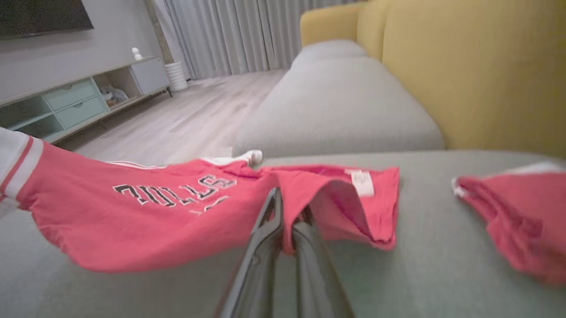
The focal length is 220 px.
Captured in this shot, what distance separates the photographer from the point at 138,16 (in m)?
2.626

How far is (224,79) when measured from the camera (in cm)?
328.6

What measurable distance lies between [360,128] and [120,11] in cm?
331.3

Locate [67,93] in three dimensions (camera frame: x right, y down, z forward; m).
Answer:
(-1.705, -0.656, 1.642)

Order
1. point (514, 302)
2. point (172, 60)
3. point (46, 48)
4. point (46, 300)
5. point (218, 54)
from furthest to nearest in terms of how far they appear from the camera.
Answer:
1. point (218, 54)
2. point (172, 60)
3. point (46, 48)
4. point (46, 300)
5. point (514, 302)

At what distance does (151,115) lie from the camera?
7.364 feet

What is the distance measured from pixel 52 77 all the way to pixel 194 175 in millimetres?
2521

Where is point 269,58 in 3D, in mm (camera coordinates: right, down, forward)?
(-222, -1819, 3335)

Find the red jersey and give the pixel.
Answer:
(146,211)

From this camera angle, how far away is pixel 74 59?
6.430 feet

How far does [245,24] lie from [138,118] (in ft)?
6.794

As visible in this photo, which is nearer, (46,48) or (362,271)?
(362,271)

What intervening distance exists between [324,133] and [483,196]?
371mm

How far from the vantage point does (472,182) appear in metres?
0.233

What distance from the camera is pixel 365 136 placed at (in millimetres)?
518

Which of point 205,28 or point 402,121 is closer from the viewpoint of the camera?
point 402,121

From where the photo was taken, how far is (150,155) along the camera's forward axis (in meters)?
1.426

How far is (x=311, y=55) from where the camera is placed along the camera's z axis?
164.8 cm
